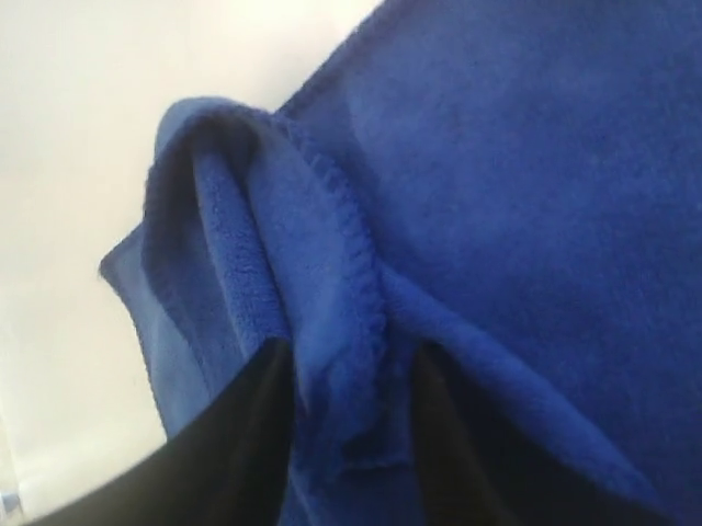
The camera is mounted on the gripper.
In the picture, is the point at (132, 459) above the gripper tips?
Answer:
no
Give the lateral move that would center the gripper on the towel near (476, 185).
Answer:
right 1.1 inches
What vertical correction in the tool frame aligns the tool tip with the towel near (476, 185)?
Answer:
up 1.7 inches
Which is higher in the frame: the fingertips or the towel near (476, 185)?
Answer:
the towel near (476, 185)
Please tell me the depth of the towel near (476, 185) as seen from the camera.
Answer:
4.4 inches
